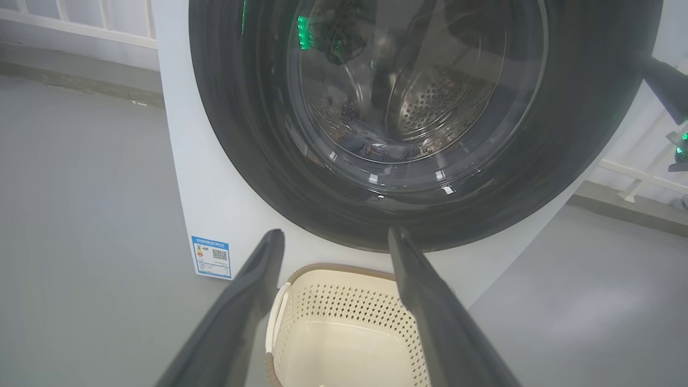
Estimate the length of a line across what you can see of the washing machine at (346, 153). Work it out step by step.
True size ≈ 57.3 cm
Endpoints: (173, 153), (603, 153)
Size in pixels = 603 - 173 = 430 px
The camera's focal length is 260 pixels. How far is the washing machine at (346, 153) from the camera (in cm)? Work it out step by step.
Depth = focal length * true size / size in pixels = 260 * 57.3 / 430 = 34.6 cm
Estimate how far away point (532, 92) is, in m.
0.30
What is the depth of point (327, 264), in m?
0.50
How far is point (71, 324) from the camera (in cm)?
43.0
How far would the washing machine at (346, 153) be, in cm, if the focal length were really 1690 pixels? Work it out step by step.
Depth = focal length * true size / size in pixels = 1690 * 57.3 / 430 = 225.2 cm
